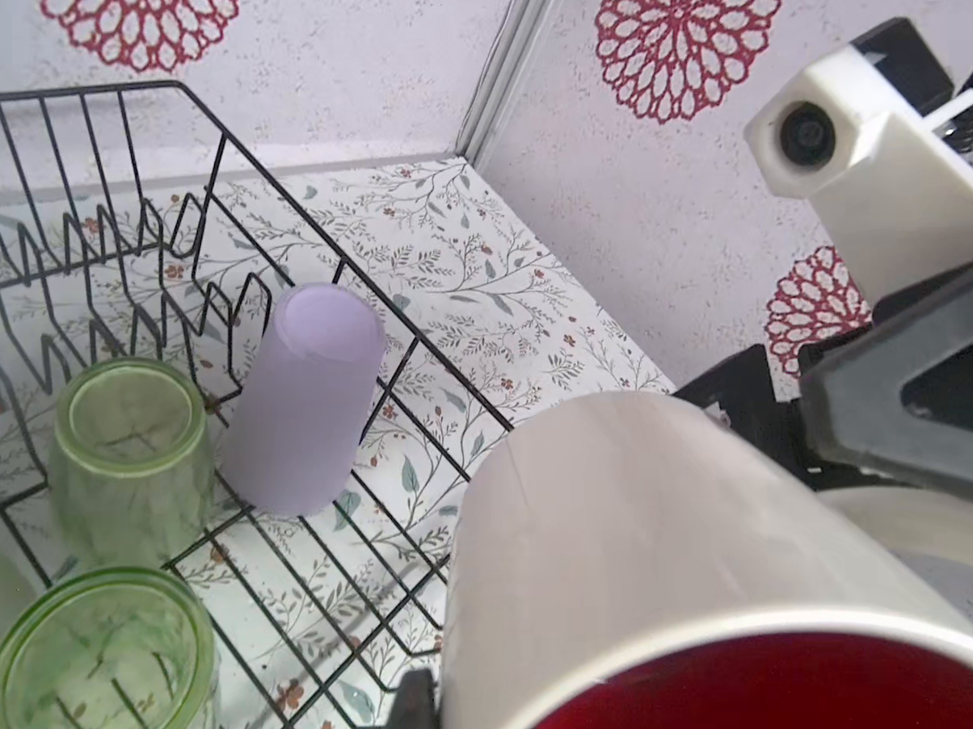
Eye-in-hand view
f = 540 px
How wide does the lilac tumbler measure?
About 70 mm
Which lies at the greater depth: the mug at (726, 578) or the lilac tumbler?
The lilac tumbler
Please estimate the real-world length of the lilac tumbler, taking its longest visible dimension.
About 145 mm
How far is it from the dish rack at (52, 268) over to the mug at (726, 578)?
About 502 mm
